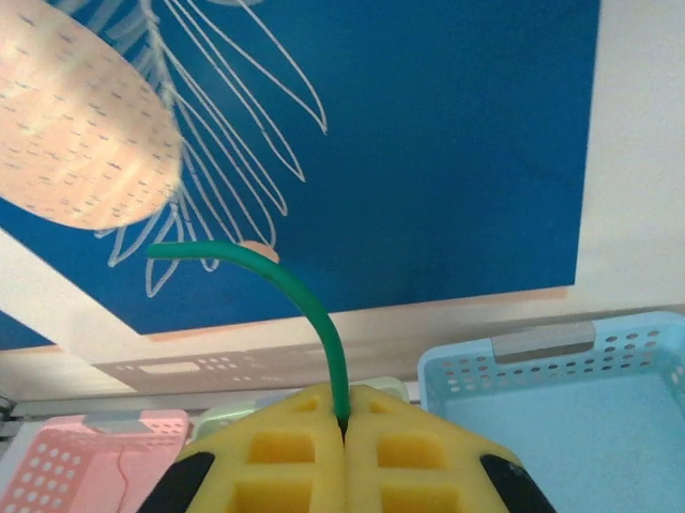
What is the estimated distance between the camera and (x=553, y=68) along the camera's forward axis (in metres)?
0.196

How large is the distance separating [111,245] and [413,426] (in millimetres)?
325

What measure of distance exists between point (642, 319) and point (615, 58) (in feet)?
0.729

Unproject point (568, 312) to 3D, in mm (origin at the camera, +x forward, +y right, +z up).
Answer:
(342, 187, -46)

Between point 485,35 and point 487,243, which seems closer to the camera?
point 485,35

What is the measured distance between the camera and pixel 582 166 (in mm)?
234

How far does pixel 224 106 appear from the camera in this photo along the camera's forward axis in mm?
228

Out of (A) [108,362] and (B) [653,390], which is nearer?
(B) [653,390]

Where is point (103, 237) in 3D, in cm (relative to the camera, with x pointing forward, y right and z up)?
(32.5, -18.4, 1.5)

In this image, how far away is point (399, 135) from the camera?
0.231 meters

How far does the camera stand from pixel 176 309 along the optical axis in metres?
0.396

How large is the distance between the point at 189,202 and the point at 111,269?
12.6 cm

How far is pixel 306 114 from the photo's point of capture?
0.744 feet

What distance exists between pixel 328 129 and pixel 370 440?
0.193 m

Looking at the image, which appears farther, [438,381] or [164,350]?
[164,350]

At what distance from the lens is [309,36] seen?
19.5cm

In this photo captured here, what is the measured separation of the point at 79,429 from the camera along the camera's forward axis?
458 mm
